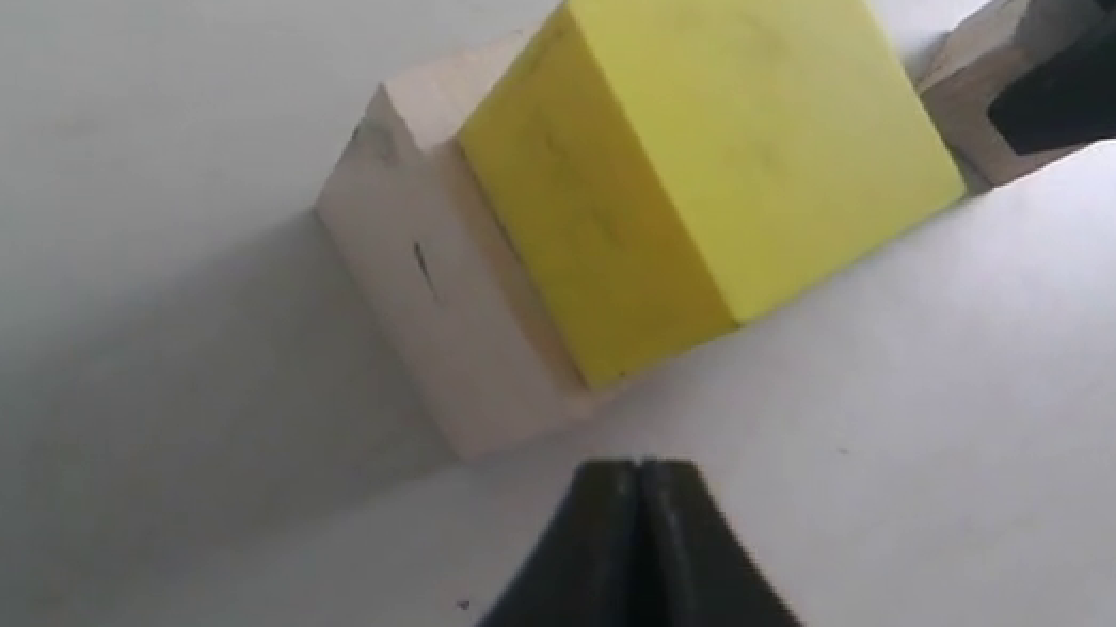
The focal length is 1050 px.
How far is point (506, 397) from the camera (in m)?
0.24
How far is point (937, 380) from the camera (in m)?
0.36
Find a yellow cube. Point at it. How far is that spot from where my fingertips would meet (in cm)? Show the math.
Where the fingertips would meet: pixel (650, 538), depth ≈ 12.0 cm
Yellow cube: pixel (709, 135), depth ≈ 17.1 cm
Forward = object depth - fingertip depth = 17.1 - 12.0 = 5.1 cm
Right of the fingertips ≈ 1.0 cm
Down from the fingertips ≈ -5.2 cm
Total distance = √(forward² + right² + down²) = √(5.1² + 1.0² + (-5.2)²) = 7.4 cm
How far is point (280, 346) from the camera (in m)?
0.27
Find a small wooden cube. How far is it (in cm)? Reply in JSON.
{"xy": [410, 220], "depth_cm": 23.3}
